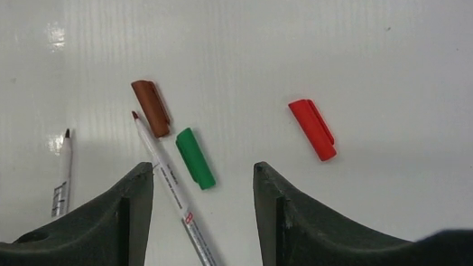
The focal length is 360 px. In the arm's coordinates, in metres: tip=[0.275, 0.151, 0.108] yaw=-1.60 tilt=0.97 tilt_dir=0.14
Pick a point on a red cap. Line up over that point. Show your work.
Red cap: at (304, 109)
Where the gripper would land: (235, 163)
Offset right in the image ≈ 0.045 m
Offset up in the image ≈ 0.034 m
Image right, in the arm's axes = (cos(yaw), sin(yaw)) = (cos(-1.60), sin(-1.60)) = (-0.029, -1.000)
Image up, in the arm's axes = (-sin(yaw), cos(yaw)) = (1.000, -0.029)
Move = offset right × image right + offset up × image up = 0.045 × (-0.029, -1.000) + 0.034 × (1.000, -0.029) = (0.033, -0.046) m
New position = tip + move = (0.275, 0.151) + (0.033, -0.046) = (0.308, 0.105) m
Distance to move = √(0.033² + (-0.046)²) = 0.057 m
Lined up to begin with (within 0.02 m)? 0.057 ≥ 0.02, so no
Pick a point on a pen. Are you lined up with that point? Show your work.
Pen: at (206, 253)
Where the gripper would land: (235, 163)
Offset right in the image ≈ -0.019 m
Offset up in the image ≈ -0.060 m
Image right, in the arm's axes = (cos(yaw), sin(yaw)) = (cos(-1.60), sin(-1.60)) = (-0.029, -1.000)
Image up, in the arm's axes = (-sin(yaw), cos(yaw)) = (1.000, -0.029)
Move = offset right × image right + offset up × image up = -0.019 × (-0.029, -1.000) + (-0.060) × (1.000, -0.029) = (-0.059, 0.021) m
New position = tip + move = (0.275, 0.151) + (-0.059, 0.021) = (0.216, 0.172) m
Distance to move = √((-0.059)² + 0.021²) = 0.063 m
Lined up (within 0.02 m)? 0.063 ≥ 0.02, so no
